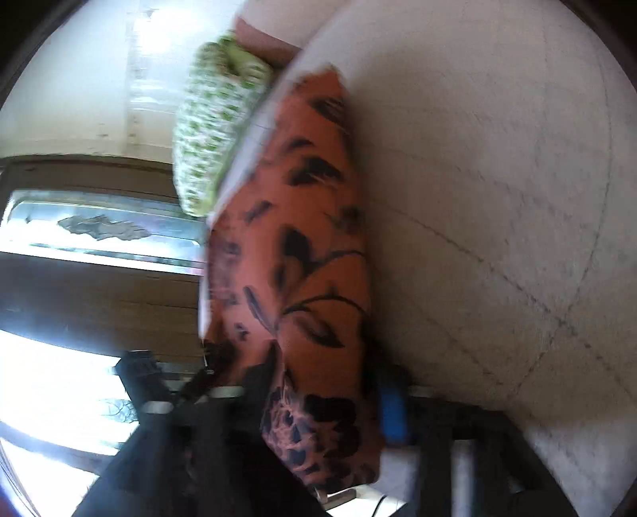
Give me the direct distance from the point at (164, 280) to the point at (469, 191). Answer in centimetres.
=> Around 121.8 centimetres.
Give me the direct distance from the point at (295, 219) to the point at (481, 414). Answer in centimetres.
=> Around 11.7 centimetres.
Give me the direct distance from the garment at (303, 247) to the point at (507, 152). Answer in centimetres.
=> Around 11.0 centimetres.
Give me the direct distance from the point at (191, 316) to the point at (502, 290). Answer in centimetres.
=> Around 122.6 centimetres.
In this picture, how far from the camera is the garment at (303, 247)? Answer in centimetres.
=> Around 11.5 centimetres.
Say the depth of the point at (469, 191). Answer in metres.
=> Around 0.097 metres.
